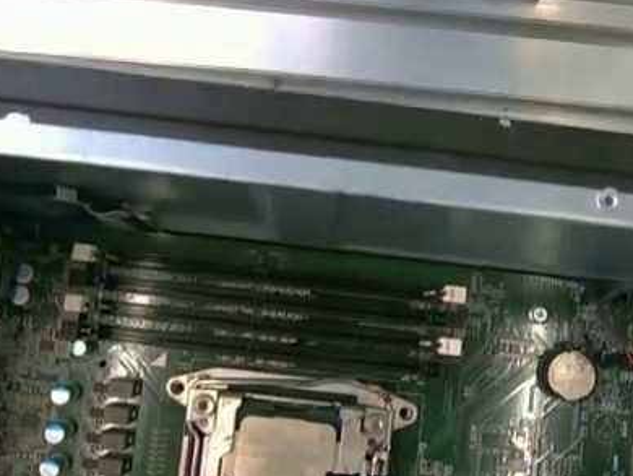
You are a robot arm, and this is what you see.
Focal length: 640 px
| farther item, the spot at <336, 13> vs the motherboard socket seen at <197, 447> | spot at <336, 13> |
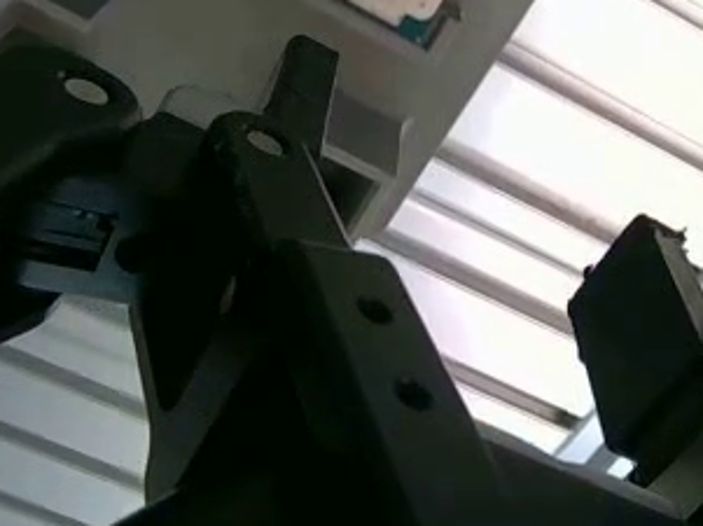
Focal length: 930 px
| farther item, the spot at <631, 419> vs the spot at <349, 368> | spot at <631, 419> |
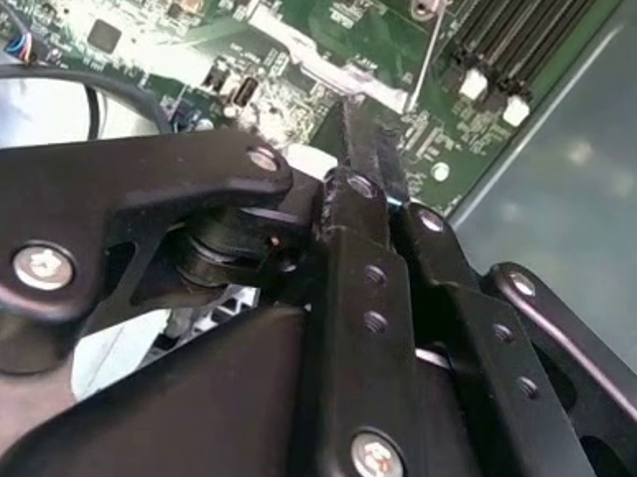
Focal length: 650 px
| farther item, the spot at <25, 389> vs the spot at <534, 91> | spot at <534, 91> |
